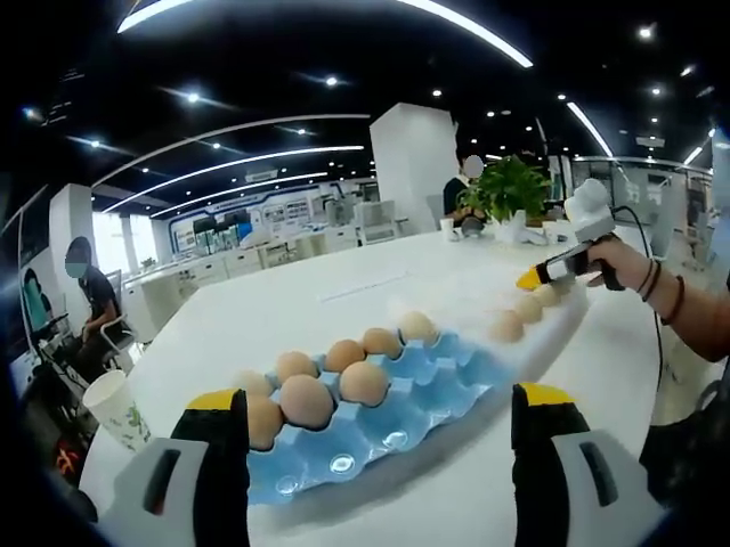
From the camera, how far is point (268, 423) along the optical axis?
0.454ft

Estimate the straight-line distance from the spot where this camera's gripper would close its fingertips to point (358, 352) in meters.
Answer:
0.10

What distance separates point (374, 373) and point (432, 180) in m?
3.72

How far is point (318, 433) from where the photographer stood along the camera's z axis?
0.465 ft

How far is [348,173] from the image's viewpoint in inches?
230.55

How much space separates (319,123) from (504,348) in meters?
4.91

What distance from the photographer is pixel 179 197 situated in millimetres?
4529

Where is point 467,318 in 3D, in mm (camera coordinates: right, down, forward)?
(112, 50, 278)

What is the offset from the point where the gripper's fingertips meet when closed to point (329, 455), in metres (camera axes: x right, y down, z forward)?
(-0.030, 0.075, 0.010)

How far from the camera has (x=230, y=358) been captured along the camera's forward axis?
0.31m

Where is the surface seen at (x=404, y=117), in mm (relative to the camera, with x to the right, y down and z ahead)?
(439, -2407, 3058)

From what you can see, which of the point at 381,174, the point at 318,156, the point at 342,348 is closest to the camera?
the point at 342,348

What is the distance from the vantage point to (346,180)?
592.4 cm

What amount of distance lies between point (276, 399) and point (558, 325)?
315mm

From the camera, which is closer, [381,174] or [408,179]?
[408,179]

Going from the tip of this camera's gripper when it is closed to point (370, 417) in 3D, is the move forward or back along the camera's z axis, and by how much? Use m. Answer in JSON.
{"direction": "forward", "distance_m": 0.030}

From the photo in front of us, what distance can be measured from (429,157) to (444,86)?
1273mm

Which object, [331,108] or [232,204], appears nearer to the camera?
[331,108]

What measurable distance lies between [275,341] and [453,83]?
4.03 meters

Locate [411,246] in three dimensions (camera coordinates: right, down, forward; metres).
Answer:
(0.146, -0.124, 0.972)

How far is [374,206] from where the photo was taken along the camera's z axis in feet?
10.82

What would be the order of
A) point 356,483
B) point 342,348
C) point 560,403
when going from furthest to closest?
point 342,348
point 356,483
point 560,403

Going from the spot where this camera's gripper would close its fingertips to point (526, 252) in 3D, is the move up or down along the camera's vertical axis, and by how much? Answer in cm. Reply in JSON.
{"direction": "up", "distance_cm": 13.0}

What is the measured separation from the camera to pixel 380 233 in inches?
123.30

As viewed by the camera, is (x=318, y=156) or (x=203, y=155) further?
(x=318, y=156)

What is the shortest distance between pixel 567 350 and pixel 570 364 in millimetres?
26

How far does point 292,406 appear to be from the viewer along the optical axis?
0.15 meters
